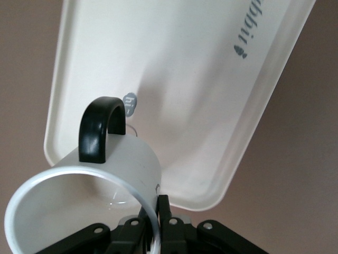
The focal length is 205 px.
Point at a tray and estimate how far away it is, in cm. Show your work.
Pixel: (210, 105)
Edges: (53, 78), (265, 106)
Apparent span = √((265 - 53)² + (106 - 78)²) = 214 px
Real span ≈ 23.9 cm
Distance = focal length · real span / apparent span = 205 · 23.9 / 214 = 22.9 cm
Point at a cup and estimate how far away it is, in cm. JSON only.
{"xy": [113, 169], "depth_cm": 11.8}
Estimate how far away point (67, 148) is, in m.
0.25
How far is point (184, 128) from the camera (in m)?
0.24
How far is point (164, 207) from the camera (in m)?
0.14
